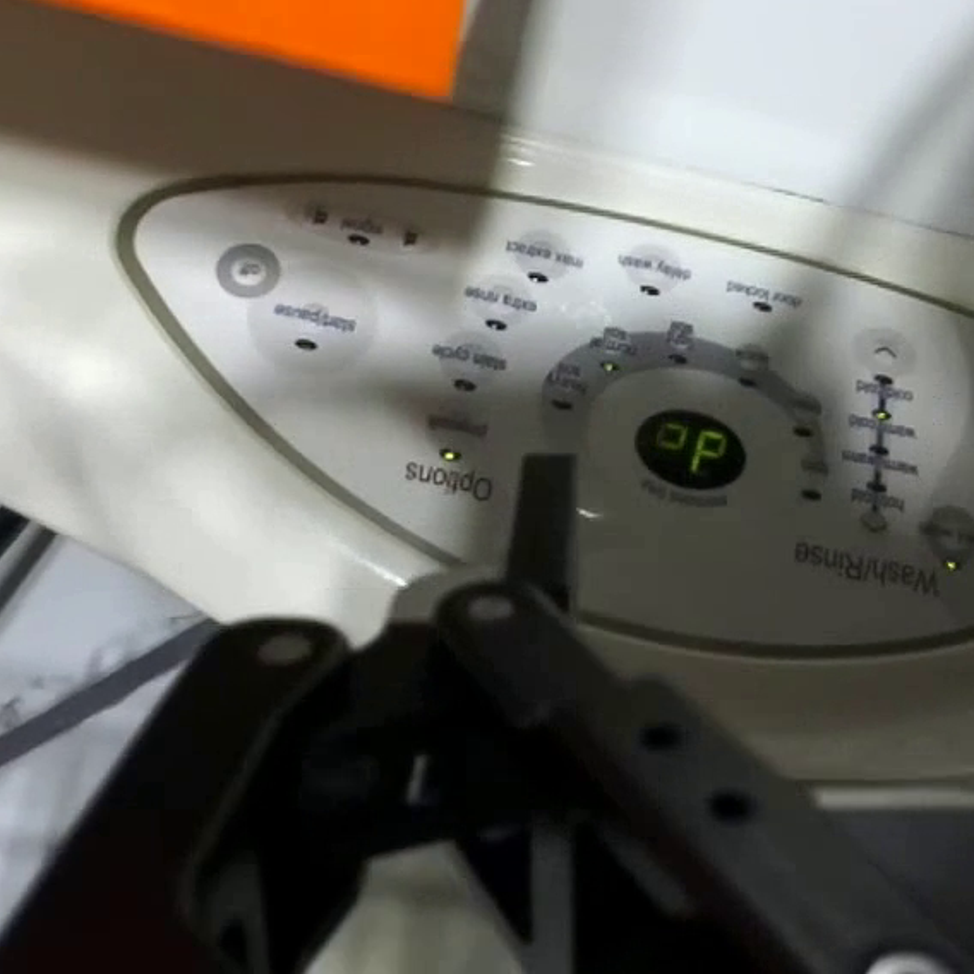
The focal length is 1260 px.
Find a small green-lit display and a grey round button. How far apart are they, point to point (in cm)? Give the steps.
Small green-lit display: pixel (691, 448), depth ≈ 38.3 cm
Grey round button: pixel (246, 270), depth ≈ 38.1 cm
Gap in the image plane ≈ 14.6 cm
Depth gap = 38.3 - 38.1 = 0.2 cm
Straight-line distance = √(gap in the image plane² + depth gap²) = √(14.6² + 0.2²) = 14.6 cm
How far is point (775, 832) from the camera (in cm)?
8.4
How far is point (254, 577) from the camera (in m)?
0.361
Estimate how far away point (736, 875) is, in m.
0.079
